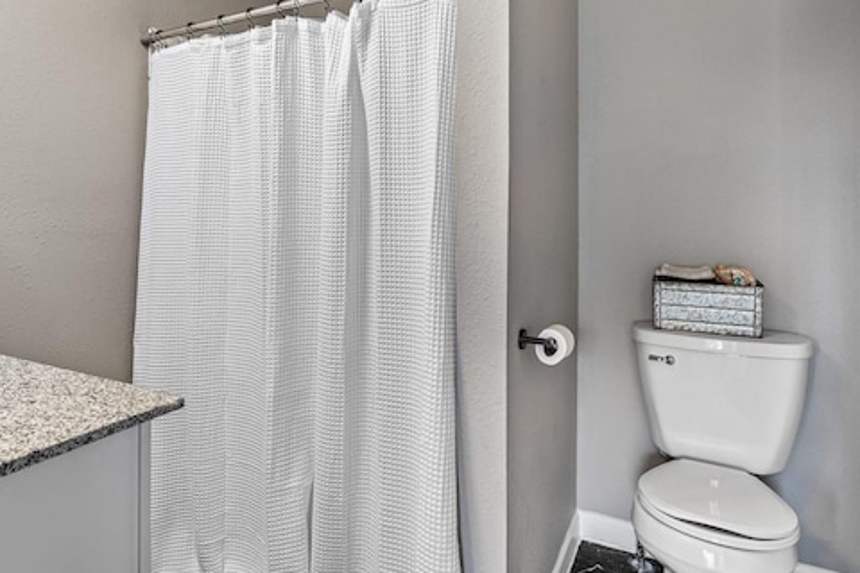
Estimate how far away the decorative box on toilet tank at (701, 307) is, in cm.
171.4
